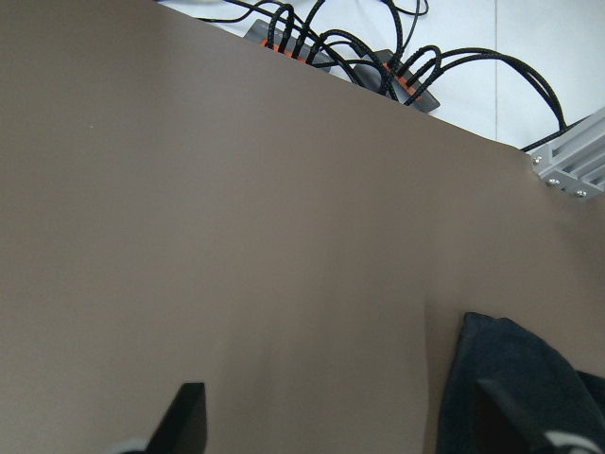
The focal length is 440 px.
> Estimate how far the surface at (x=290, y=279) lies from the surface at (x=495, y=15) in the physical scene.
56.2 centimeters
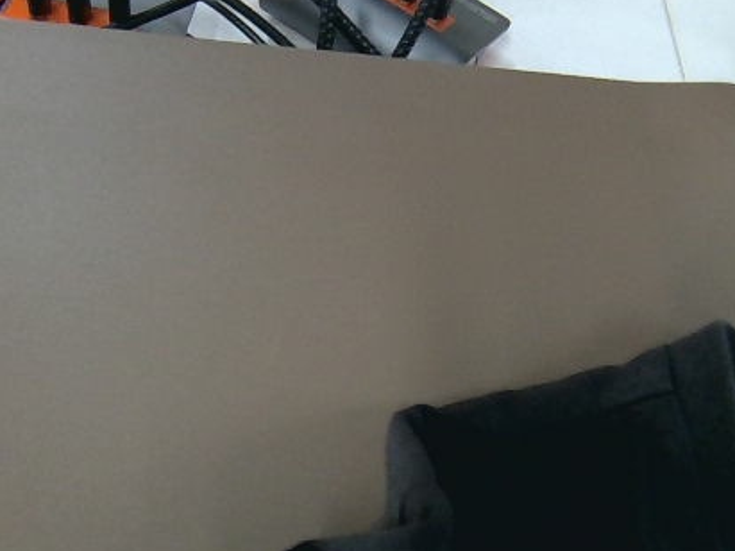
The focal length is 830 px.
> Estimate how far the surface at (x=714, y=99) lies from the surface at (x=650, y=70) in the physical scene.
10.4 centimeters
